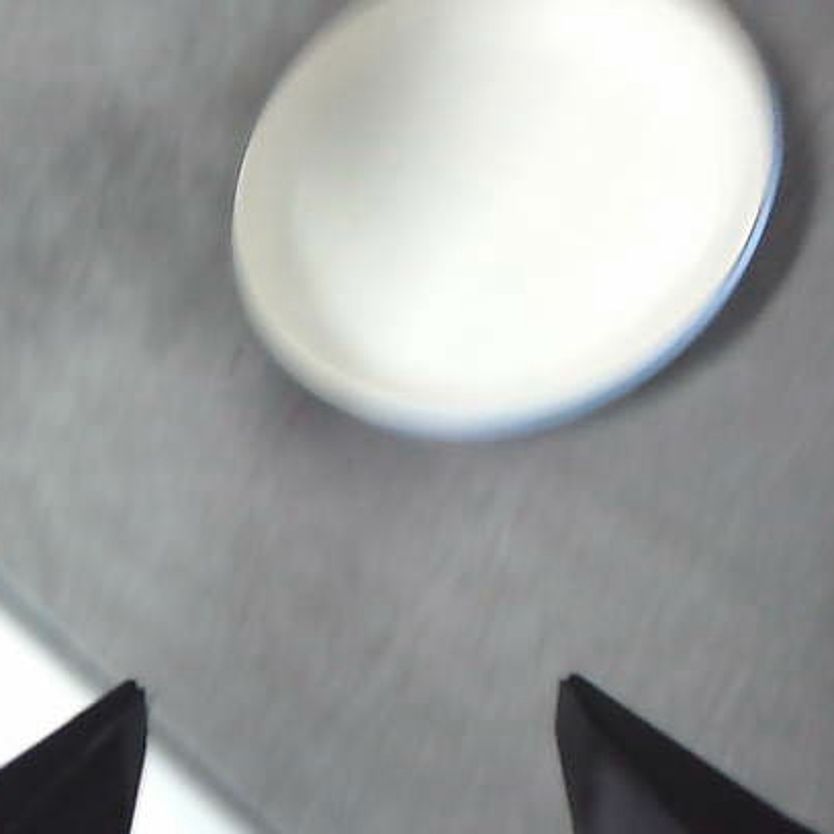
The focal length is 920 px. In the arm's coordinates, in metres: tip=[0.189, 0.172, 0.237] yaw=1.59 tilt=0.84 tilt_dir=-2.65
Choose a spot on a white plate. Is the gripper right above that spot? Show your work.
White plate: pixel (505, 199)
Spot straight below the gripper: (636, 781)
Gap right in the image ≈ -0.026 m
Gap up in the image ≈ 0.223 m
Image right, in the arm's axes = (cos(yaw), sin(yaw)) = (cos(1.59), sin(1.59)) = (-0.019, 1.000)
Image up, in the arm's axes = (-sin(yaw), cos(yaw)) = (-1.000, -0.019)
Move = gap right * image right + gap up * image up = -0.026 * (-0.019, 1.000) + 0.223 * (-1.000, -0.019) = (-0.223, -0.030) m
Target = tip + move = (0.189, 0.172) + (-0.223, -0.030) = (-0.034, 0.142) m
Distance to move = sqrt((-0.223)^2 + (-0.030)^2) = 0.225 m
Lined up (within 0.02 m)? 0.225 >= 0.02, so no
